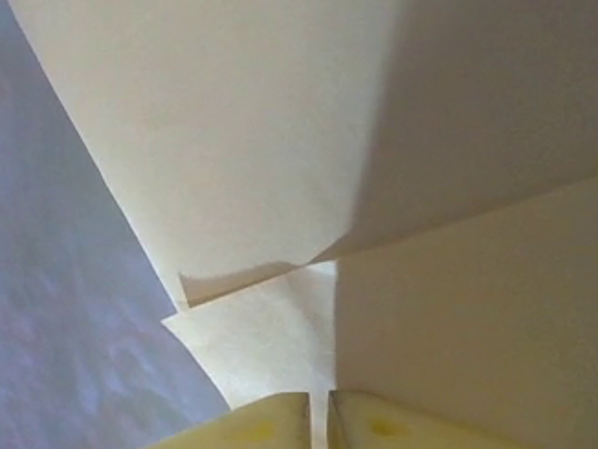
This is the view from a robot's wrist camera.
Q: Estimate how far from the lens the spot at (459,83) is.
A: 6.5 cm
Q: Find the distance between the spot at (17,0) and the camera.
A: 11.6 cm
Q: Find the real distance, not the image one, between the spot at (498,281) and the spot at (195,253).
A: 5.0 cm
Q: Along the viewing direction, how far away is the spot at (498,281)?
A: 7.1 cm
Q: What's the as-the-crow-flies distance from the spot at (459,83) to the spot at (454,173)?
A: 0.9 cm
